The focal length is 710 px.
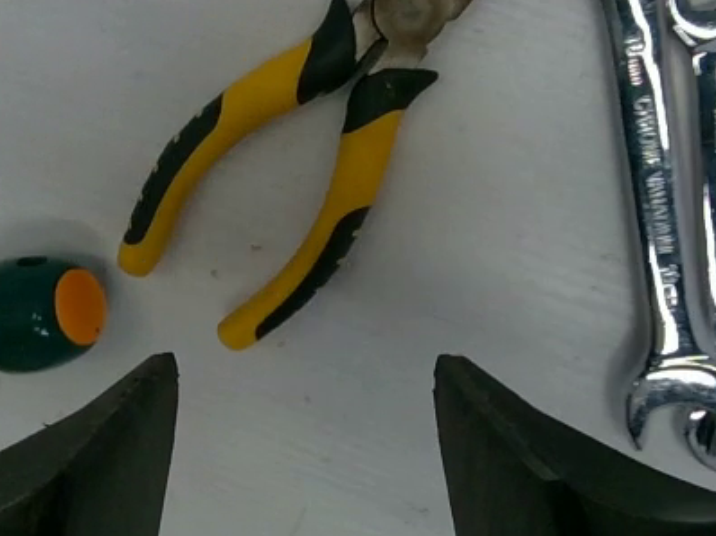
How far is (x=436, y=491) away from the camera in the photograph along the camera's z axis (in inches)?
9.15

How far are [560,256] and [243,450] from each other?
4.60 inches

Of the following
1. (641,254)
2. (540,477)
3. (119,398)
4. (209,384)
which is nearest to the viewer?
(540,477)

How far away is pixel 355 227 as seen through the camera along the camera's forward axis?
0.193 metres

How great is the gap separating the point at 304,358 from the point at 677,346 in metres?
0.107

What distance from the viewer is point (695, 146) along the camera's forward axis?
190mm

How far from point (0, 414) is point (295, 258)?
0.393 feet

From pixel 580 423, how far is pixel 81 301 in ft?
0.503

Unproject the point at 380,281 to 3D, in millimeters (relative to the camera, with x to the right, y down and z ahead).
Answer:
(6, 4, 209)

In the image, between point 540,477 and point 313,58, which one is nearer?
point 540,477

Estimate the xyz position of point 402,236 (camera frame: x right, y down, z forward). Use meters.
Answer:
(0.012, -0.009, 0.204)

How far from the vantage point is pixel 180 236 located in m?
0.207

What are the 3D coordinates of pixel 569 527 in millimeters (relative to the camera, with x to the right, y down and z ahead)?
(22, 27, 74)

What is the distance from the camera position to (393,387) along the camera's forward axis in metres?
0.220

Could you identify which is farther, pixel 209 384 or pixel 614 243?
pixel 209 384

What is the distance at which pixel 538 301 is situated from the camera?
20.9 centimetres

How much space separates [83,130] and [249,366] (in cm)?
8.6

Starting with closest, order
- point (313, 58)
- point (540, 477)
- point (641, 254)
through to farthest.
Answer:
point (540, 477) < point (313, 58) < point (641, 254)

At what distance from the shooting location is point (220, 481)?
0.235m

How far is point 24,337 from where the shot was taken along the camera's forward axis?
0.615ft

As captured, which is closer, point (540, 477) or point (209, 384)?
point (540, 477)

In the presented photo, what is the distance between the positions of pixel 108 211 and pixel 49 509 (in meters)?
0.143

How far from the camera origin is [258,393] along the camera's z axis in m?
0.223
